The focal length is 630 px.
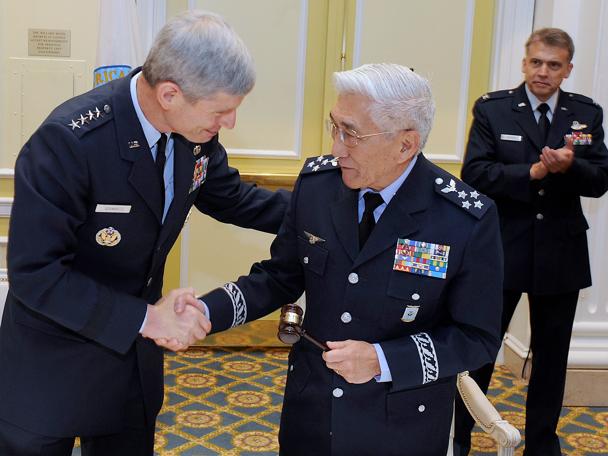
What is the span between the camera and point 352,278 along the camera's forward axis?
155 centimetres

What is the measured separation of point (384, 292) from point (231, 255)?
2.88 meters

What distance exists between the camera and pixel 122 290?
1644mm

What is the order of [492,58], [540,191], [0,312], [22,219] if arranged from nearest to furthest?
[22,219] < [0,312] < [540,191] < [492,58]

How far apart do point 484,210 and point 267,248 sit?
9.55ft

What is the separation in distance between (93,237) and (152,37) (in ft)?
9.20

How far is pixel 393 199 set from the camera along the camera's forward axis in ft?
5.13

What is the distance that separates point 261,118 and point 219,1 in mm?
788

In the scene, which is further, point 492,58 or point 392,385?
point 492,58

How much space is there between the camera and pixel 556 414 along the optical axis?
2.97 metres

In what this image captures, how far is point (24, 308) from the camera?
61.9 inches

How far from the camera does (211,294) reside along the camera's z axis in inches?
69.5

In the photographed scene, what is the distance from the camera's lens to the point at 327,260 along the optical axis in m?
1.60

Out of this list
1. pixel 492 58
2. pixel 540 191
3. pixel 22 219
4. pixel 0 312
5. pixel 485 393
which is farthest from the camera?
pixel 492 58

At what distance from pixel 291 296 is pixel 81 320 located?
59 cm

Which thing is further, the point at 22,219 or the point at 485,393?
the point at 485,393

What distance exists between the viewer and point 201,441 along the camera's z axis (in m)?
3.07

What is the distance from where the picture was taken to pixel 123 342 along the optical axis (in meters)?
1.52

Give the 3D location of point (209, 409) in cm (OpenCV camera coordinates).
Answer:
(-52, 100, 345)

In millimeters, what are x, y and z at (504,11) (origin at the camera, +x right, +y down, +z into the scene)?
(1288, -1389, 4052)

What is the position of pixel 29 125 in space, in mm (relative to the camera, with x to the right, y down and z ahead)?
(-1721, -641, 3924)

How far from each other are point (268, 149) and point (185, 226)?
0.77 meters
